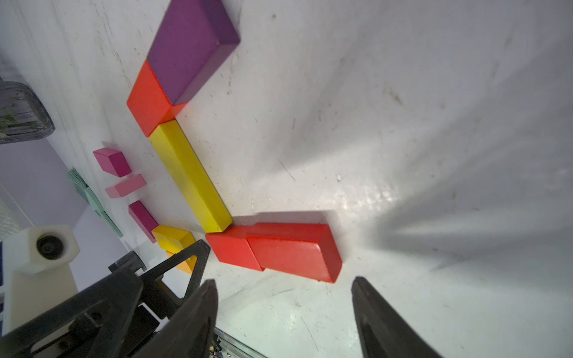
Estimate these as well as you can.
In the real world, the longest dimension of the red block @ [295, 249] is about 6.3 cm.
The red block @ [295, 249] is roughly 3.2 cm across.
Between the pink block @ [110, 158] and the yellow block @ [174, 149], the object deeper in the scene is the pink block.
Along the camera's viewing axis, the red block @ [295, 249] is 11.9 cm out.
